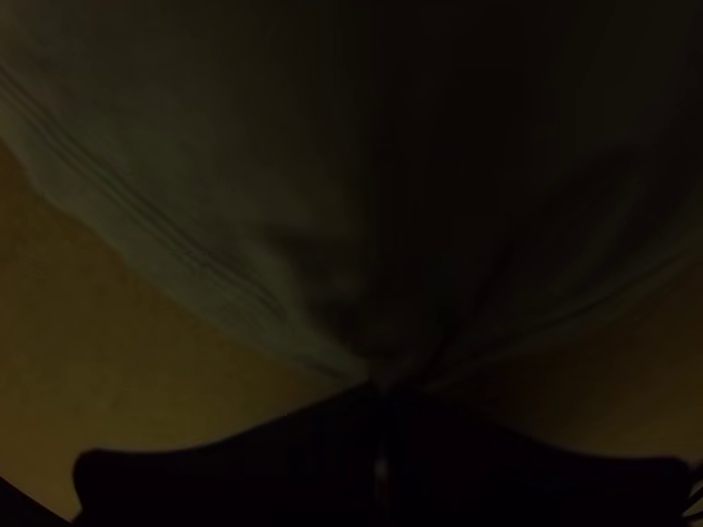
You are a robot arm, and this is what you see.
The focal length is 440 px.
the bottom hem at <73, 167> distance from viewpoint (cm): 8
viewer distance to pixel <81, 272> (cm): 10
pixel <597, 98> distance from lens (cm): 6
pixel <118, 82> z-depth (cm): 7
